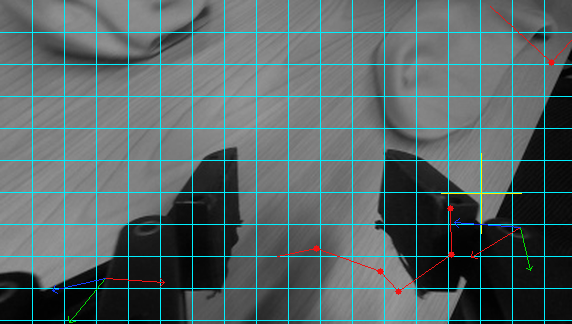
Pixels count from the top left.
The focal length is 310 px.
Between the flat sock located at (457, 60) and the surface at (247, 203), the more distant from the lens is the flat sock located at (457, 60).
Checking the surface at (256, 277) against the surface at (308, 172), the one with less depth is the surface at (256, 277).
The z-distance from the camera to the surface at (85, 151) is 12 cm.
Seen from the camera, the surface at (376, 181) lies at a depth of 14 cm.
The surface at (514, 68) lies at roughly 20 cm from the camera.
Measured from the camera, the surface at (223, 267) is 8 cm away.
